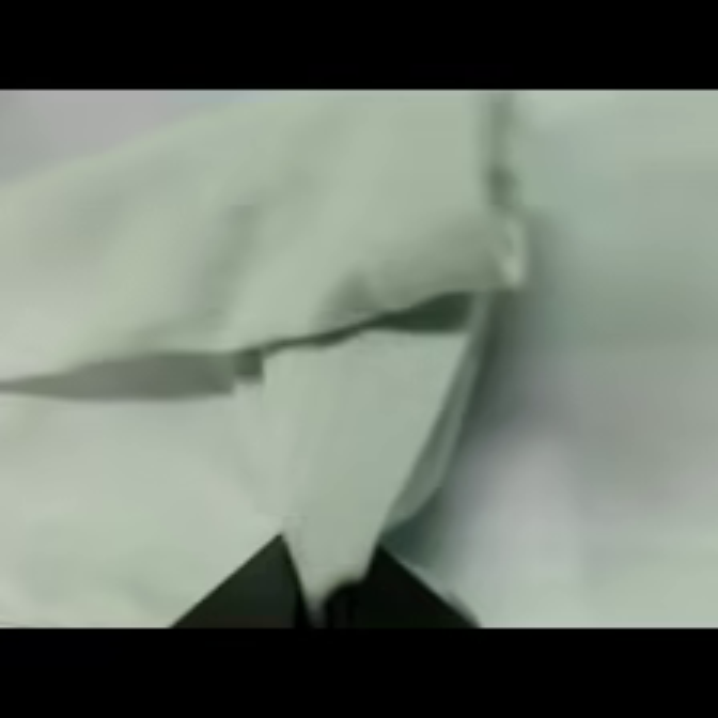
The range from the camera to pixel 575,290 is 6.0 inches.
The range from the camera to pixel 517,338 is 6.4 inches.
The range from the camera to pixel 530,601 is 7.1 inches.
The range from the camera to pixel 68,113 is 8.5 inches.
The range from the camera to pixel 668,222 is 5.6 inches.
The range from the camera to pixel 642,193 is 5.7 inches.
